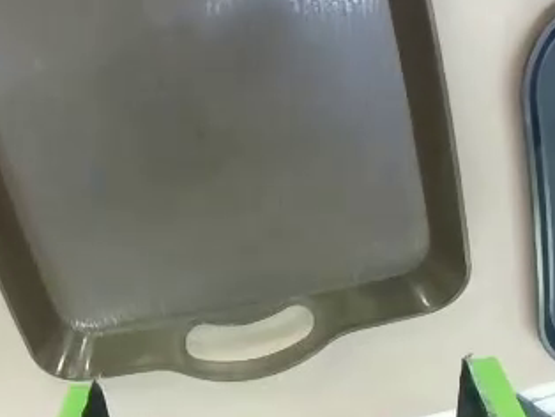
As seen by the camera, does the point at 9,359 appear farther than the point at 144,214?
Yes

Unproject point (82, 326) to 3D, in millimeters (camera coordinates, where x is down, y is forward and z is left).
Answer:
(81, 418, 132)

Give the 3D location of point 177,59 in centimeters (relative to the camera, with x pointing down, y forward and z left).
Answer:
(-8.4, 35.0, 5.6)

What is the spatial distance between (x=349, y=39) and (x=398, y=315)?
0.173 meters

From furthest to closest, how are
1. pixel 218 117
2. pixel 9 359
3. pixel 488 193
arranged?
pixel 9 359 → pixel 488 193 → pixel 218 117

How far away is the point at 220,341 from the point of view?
1.372 ft

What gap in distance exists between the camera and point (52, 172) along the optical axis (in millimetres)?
374

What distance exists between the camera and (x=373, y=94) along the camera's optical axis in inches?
14.23

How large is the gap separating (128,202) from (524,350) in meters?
0.301

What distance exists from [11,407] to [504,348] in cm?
37.6

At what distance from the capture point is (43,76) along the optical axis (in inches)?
13.81

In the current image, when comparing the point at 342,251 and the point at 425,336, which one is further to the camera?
the point at 425,336

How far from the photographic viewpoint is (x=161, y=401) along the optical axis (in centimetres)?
45.2

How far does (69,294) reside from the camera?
16.04 inches

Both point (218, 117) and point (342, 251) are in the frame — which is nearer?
point (218, 117)

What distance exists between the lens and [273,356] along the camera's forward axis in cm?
40.1

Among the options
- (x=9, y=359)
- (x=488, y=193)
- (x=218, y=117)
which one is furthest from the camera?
(x=9, y=359)

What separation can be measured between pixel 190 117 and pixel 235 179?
4.6 cm

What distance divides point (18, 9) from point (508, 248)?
13.41 inches

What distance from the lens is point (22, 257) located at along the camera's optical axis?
0.388 metres

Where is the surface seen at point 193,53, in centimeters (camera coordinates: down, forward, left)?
(-8.6, 34.9, 4.6)

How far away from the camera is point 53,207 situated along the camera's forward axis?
383mm

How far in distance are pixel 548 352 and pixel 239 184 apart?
0.848ft
